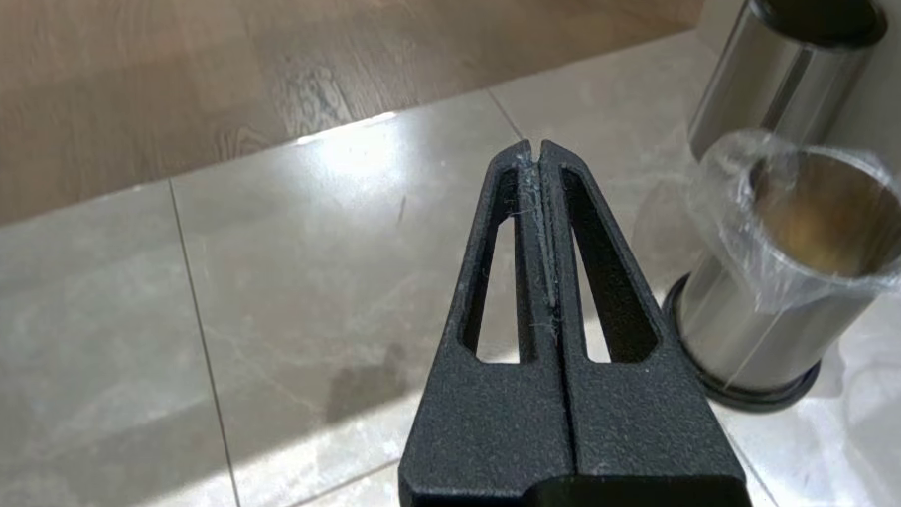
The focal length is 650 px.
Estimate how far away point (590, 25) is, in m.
1.480
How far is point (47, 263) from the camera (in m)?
0.989
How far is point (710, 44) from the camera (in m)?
1.418
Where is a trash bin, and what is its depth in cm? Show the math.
Position in the image: (809, 31)
Endpoints: (725, 51), (842, 101)
Apparent size = √((842 − 725)² + (101 − 51)²) = 127 px
Physical size ≈ 19.2 cm
Depth = focal length × physical size / apparent size = 650 × 19.2 / 127 = 98.3 cm
